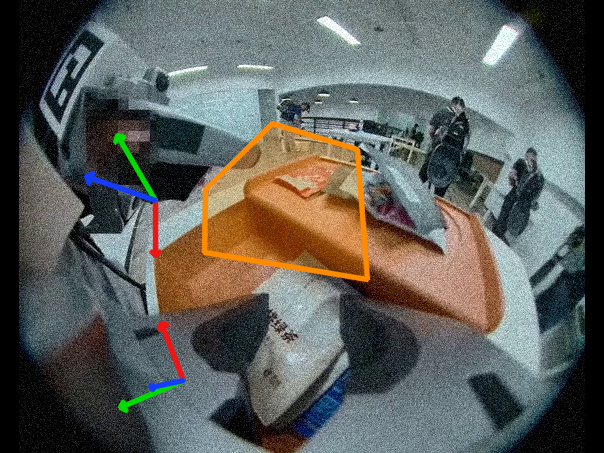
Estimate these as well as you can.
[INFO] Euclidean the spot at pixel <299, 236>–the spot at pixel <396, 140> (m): 5.4
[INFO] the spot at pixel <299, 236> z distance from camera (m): 0.1
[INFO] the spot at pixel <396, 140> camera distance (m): 3.4
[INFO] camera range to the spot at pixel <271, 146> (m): 4.3
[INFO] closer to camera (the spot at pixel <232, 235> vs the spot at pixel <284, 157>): spot at pixel <232, 235>
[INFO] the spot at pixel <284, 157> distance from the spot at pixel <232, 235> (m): 3.5
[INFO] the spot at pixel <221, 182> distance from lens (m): 2.2
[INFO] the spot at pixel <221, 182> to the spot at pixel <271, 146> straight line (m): 3.0
